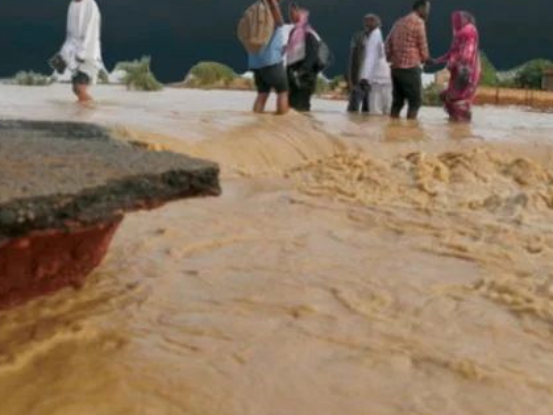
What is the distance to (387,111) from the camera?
1203 centimetres

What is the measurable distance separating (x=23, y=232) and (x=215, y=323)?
2.45 feet

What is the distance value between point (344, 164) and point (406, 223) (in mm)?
2025

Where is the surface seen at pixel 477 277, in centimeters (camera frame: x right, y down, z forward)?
(81, 28, 325)

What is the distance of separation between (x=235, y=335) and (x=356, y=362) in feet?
1.27

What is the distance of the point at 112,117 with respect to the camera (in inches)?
292

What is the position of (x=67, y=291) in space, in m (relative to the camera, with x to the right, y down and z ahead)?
(-0.69, 0.28, 2.68)

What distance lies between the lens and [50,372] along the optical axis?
2.05 m

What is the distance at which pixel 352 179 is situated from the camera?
5.65 meters

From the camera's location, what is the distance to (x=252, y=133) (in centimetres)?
723

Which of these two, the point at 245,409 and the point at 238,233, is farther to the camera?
the point at 238,233

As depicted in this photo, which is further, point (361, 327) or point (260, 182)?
point (260, 182)

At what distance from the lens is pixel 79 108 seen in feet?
29.4

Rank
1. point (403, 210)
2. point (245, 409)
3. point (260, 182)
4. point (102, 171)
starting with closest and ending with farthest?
1. point (245, 409)
2. point (102, 171)
3. point (403, 210)
4. point (260, 182)

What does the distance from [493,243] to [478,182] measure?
177cm

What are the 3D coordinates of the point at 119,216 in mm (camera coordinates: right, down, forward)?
(-449, 26, 2319)

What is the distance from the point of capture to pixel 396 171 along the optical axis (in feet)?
19.3

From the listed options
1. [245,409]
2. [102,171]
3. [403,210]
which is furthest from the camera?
[403,210]

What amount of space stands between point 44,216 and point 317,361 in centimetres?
82

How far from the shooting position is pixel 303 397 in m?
1.97

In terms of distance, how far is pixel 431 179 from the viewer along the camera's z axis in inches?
220

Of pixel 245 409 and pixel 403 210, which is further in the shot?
pixel 403 210

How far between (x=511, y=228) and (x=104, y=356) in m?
2.64
